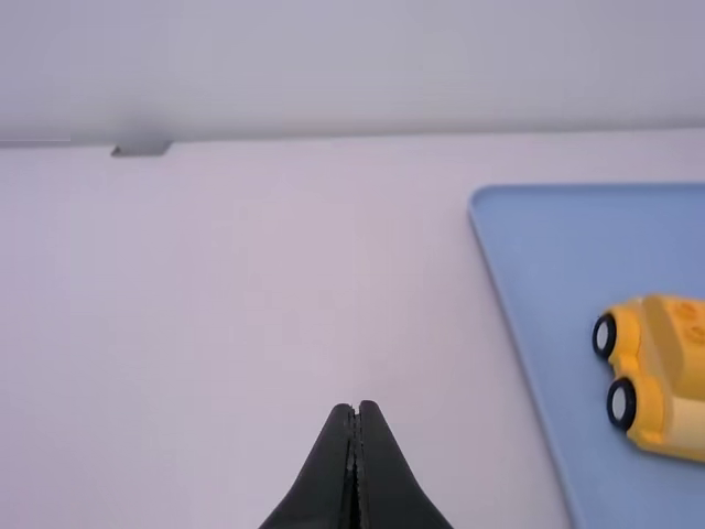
> Out of point <112, 168> and point <486, 334>, which is closer in?
point <486, 334>
> Give me the depth of point <598, 213>.
around 39.3cm
> Point <236, 420> and point <255, 74>: which one is nearer to the camera?
point <236, 420>
> Estimate the distance that separates point <111, 441> and point <112, 168>.
around 33.7cm
> Estimate, in the real 3D scene, the distance from point <598, 213> to point <255, 74>.
around 39.6cm
